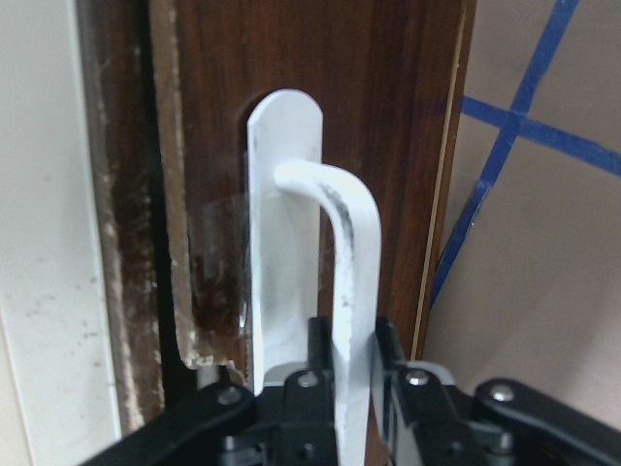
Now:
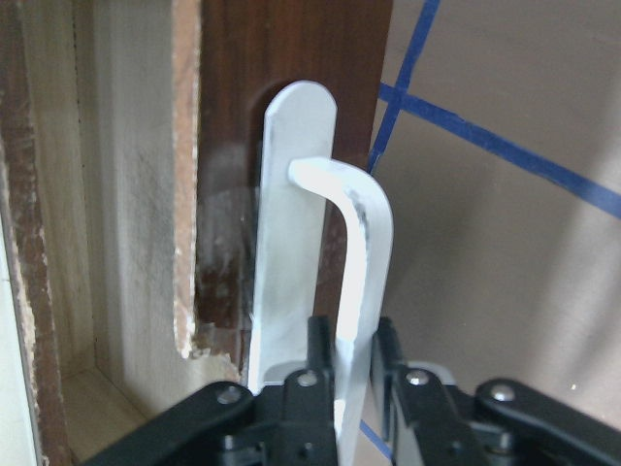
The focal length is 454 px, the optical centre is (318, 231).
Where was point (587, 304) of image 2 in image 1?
out of view
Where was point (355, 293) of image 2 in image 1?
moved
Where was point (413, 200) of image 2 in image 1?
[535, 238]
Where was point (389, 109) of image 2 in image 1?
[502, 135]
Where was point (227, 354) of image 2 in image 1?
moved
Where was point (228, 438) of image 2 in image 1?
on the gripper
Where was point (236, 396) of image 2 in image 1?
on the gripper
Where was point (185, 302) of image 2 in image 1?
moved
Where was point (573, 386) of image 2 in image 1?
out of view
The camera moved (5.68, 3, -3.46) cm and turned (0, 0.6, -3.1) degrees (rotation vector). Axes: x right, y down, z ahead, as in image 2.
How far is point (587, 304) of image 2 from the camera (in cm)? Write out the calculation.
In image 1: out of view, so can't triangulate
Depth by eye ≈ 23.0 cm
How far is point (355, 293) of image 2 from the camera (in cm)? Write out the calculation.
In image 1: it moved, so can't triangulate
Depth by eye ≈ 12.2 cm
